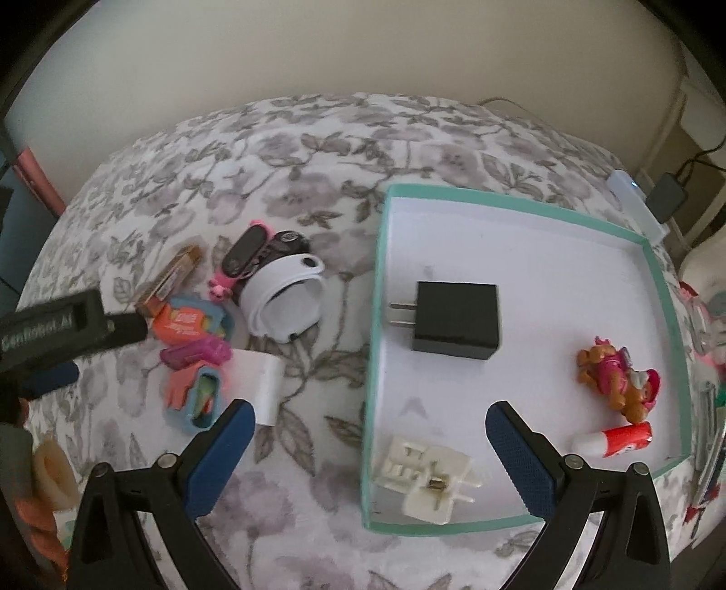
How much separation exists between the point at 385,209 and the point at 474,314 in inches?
3.82

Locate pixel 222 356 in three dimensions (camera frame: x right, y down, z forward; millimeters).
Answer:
(-84, 21, 145)

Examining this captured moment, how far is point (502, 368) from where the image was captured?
0.167 metres

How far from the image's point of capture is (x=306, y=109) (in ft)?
1.088

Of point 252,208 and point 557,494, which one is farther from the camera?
point 252,208

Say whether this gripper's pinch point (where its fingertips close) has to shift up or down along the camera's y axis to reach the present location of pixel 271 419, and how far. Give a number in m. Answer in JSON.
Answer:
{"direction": "down", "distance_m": 0.023}

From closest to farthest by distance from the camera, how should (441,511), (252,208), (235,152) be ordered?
1. (441,511)
2. (252,208)
3. (235,152)

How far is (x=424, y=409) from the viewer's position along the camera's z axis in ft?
0.528

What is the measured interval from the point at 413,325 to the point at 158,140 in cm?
64.9

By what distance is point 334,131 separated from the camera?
0.291 metres

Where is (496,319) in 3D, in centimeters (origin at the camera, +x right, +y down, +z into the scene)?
(7.4, 0.0, 14.9)

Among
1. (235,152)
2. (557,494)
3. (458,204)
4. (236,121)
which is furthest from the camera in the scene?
(236,121)

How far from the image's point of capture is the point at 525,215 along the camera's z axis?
0.669 ft

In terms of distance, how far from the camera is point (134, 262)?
23.1 cm

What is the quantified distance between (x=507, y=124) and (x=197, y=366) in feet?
1.527

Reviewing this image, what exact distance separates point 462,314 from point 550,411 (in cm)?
9.5

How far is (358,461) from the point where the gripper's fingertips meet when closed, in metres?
0.054

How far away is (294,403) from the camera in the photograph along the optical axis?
16.9cm

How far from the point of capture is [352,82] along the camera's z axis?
34.4 centimetres

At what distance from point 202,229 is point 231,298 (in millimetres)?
114

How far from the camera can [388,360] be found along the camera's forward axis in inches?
6.86

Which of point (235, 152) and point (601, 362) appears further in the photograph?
point (235, 152)

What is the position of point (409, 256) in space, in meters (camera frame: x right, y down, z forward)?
(0.031, -0.047, 0.205)

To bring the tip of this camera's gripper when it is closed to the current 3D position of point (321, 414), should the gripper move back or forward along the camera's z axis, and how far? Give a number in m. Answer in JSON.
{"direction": "forward", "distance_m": 0.036}

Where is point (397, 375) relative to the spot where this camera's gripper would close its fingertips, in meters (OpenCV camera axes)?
(0.017, -0.002, 0.041)

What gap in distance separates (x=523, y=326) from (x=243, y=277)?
198mm

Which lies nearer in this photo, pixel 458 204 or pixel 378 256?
pixel 378 256
